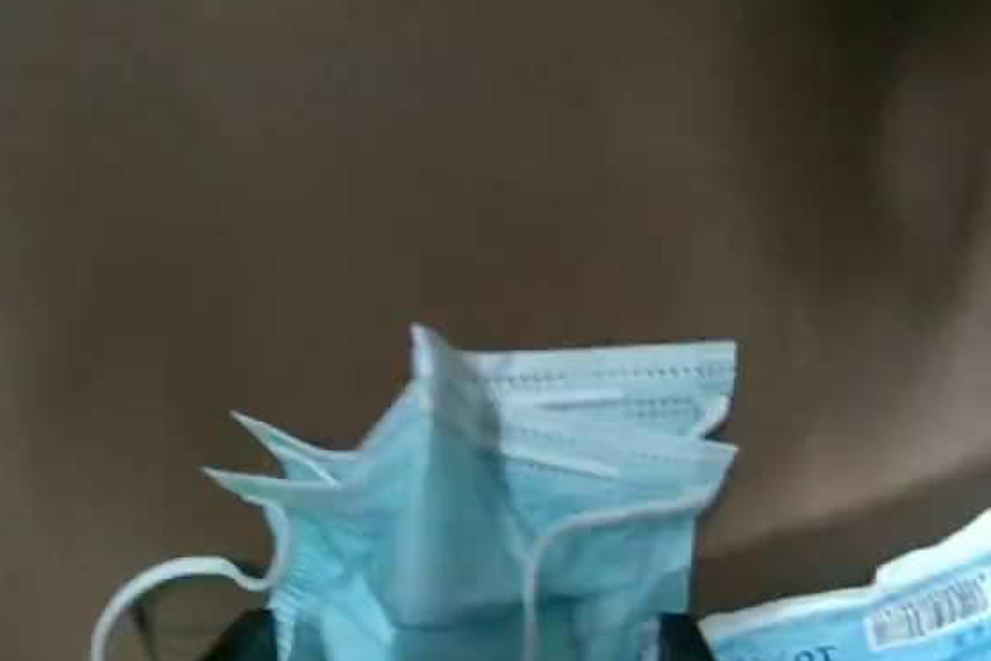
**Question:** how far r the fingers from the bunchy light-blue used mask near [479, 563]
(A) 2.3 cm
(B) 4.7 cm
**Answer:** A

